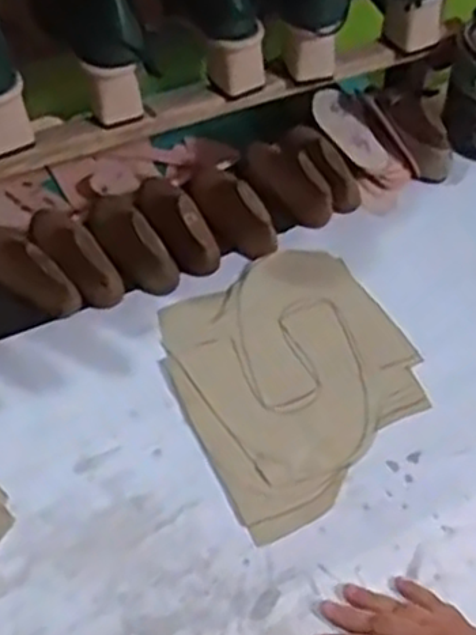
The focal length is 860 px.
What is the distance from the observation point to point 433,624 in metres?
0.622

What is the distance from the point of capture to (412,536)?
702mm

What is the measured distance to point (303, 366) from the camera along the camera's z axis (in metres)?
0.805

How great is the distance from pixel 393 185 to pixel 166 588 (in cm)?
50.2

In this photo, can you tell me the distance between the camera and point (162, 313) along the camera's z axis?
2.802 feet

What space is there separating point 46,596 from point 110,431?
0.155 meters

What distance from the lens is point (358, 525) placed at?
71.0 centimetres

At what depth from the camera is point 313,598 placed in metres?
0.668

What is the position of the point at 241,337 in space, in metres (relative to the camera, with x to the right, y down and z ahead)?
(0.004, 0.021, 0.824)

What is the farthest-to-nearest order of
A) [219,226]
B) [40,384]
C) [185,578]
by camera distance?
[219,226]
[40,384]
[185,578]

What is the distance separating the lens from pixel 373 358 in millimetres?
813

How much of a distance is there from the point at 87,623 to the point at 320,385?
11.44 inches

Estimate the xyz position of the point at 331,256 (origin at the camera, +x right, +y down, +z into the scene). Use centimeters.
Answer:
(9.7, -6.2, 89.6)

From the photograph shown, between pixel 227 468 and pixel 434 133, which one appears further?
pixel 434 133

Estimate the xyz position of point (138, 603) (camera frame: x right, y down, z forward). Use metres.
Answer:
(-0.078, 0.225, 0.668)

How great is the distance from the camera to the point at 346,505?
72.0cm

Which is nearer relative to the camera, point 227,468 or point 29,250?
point 227,468

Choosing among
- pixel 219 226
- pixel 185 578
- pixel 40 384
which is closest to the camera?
pixel 185 578

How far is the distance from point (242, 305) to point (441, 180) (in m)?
0.278

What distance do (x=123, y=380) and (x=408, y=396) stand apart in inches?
10.41

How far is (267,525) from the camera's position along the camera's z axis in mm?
708

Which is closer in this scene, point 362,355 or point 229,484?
point 229,484

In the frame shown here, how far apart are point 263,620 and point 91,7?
556 millimetres
